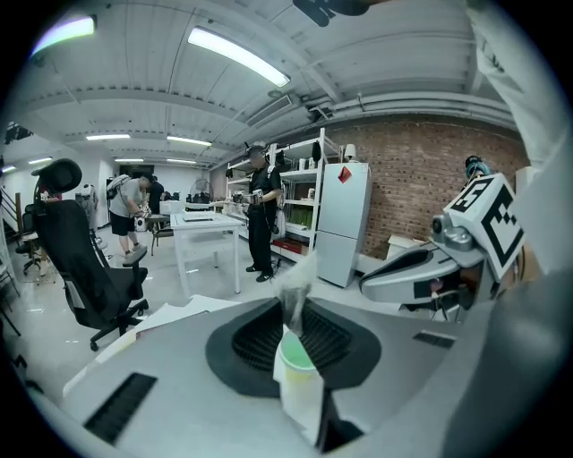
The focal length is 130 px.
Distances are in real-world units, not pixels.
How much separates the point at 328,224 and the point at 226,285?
4.669 feet

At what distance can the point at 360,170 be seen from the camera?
1.267 m

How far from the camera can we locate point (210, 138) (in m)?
3.386

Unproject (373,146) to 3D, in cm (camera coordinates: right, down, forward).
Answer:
(127.0, -122.6, 158.2)

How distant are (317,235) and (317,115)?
6.908ft

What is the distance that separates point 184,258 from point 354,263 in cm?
259.1

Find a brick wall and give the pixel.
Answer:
[421, 178]

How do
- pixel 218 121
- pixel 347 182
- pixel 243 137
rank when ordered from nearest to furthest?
1. pixel 347 182
2. pixel 218 121
3. pixel 243 137

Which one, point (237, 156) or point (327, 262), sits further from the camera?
point (237, 156)

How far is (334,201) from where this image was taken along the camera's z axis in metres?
1.519

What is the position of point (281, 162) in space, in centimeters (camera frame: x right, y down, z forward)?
(-8.1, -103.2, 192.5)

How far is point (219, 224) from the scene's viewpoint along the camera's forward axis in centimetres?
106.4

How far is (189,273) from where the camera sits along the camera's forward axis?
153.7cm

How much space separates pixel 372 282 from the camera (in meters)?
0.132

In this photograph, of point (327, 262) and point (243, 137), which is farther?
point (243, 137)

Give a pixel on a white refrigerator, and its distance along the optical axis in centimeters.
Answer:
(345, 222), 146.5 centimeters

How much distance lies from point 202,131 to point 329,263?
4.526 m

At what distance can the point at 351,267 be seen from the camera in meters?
1.504

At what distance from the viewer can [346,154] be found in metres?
1.559
